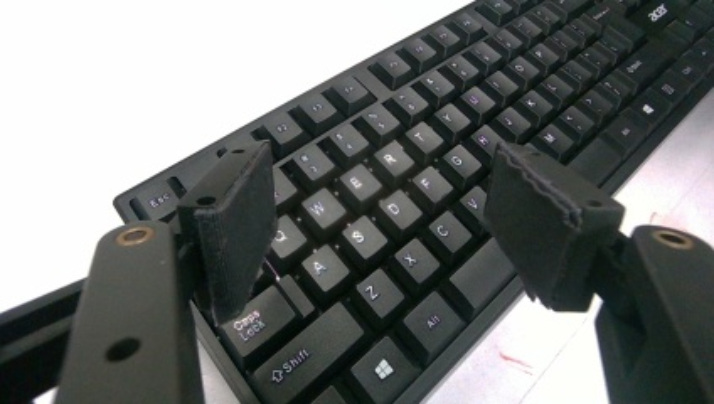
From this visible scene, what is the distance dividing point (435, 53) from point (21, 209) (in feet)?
0.656

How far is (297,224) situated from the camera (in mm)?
140

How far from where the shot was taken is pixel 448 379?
13.5 cm

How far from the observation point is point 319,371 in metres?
0.116

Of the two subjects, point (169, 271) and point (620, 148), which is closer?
point (169, 271)

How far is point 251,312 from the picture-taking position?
0.400 feet

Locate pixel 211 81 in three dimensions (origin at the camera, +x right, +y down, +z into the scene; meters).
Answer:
(-0.076, -0.063, 0.190)

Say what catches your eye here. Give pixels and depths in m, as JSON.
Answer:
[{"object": "letter keys", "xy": [362, 231], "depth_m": 0.140}]

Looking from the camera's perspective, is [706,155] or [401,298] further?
[706,155]

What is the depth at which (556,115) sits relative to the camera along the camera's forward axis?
0.604 ft

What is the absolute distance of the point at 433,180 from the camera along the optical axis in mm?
153

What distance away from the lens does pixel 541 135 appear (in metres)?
0.170

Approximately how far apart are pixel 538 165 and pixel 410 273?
0.202 feet

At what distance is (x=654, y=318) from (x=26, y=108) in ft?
0.792

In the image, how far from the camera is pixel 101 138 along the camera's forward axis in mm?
167

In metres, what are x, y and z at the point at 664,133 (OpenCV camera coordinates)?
(0.159, -0.035, 0.186)

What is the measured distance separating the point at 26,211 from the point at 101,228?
0.105ft

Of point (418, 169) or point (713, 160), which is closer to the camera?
point (418, 169)
